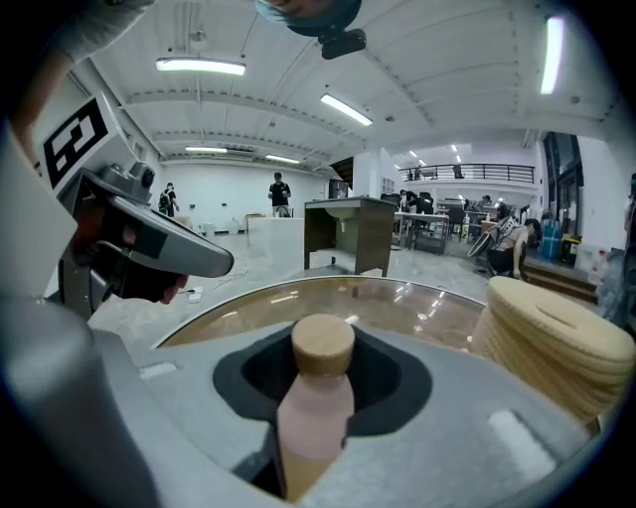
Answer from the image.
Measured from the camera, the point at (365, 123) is 8 ft away.
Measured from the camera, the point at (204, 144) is 10 ft away.
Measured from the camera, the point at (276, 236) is 7 ft away.
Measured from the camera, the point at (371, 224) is 3 ft away.
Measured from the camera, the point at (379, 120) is 9 ft away.
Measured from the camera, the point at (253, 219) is 9 ft away.
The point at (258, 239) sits 9 ft from the camera.
